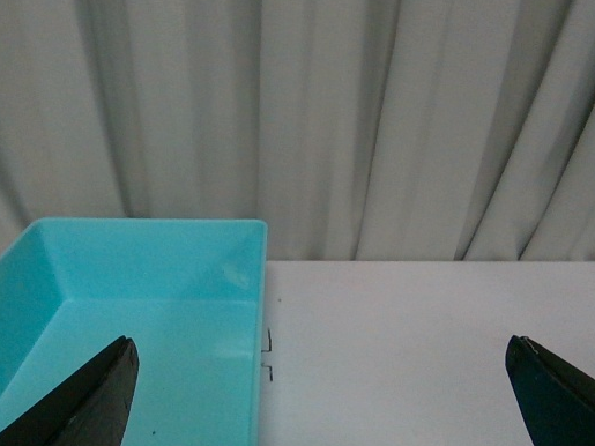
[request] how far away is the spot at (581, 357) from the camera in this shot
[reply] The spot at (581, 357) sits about 47 cm away.
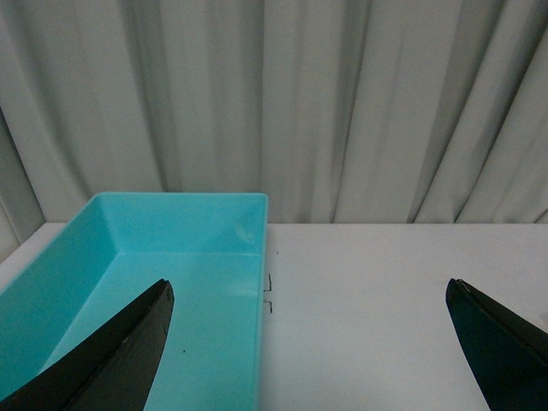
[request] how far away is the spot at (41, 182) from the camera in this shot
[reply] The spot at (41, 182) sits about 55 cm away.
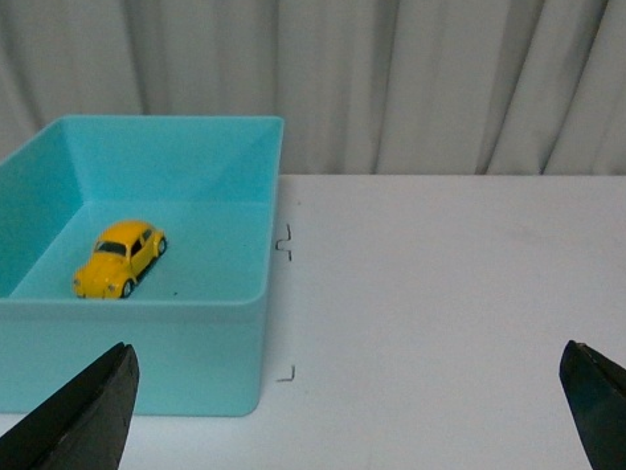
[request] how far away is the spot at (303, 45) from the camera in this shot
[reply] The spot at (303, 45) sits about 55 cm away.
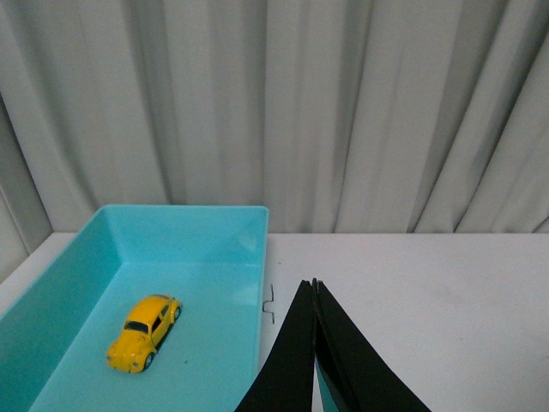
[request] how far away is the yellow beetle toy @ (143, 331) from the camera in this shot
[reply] The yellow beetle toy @ (143, 331) sits about 38 cm away.
